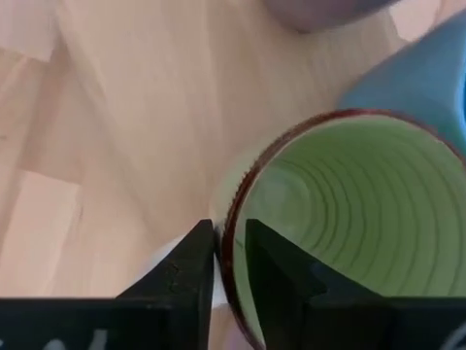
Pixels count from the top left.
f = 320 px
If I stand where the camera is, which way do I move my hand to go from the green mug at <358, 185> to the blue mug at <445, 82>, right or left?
Right.
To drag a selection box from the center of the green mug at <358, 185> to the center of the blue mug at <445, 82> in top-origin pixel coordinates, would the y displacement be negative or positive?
Negative.
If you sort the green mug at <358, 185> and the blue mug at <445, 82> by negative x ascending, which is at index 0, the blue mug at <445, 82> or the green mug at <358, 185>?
The blue mug.
